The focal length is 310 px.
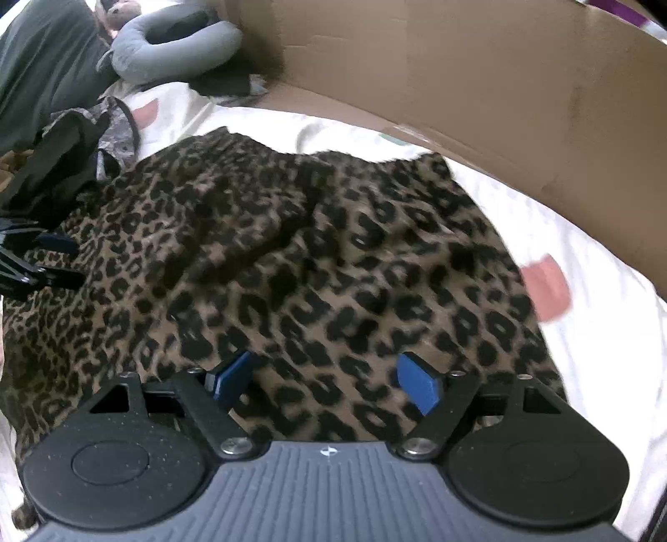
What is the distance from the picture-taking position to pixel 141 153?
0.377 meters

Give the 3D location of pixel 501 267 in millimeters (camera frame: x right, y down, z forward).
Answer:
(125, -11, 202)

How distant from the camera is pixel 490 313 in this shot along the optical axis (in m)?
0.188

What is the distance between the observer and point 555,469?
0.132ft

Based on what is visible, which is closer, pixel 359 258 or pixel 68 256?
pixel 359 258

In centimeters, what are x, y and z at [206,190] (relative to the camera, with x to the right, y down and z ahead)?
(-11.3, -8.5, 26.2)

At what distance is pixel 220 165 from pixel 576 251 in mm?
356

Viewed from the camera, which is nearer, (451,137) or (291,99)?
(451,137)

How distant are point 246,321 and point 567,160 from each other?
0.959 feet

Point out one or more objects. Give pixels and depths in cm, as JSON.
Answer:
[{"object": "grey neck pillow", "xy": [175, 46], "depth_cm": 38.8}, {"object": "smooth white cotton-looking sheet", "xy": [592, 334], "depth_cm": 17.5}, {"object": "leopard-print garment", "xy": [317, 267], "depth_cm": 21.5}]

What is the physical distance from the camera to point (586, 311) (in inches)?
7.35

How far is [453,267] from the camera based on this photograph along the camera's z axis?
20.5 cm

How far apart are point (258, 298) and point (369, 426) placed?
4.24 inches

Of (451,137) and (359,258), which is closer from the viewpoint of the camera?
(359,258)

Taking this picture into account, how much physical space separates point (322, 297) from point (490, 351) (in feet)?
0.381

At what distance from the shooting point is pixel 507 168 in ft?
0.875

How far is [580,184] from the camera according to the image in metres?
0.197

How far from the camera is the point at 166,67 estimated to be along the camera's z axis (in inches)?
15.97
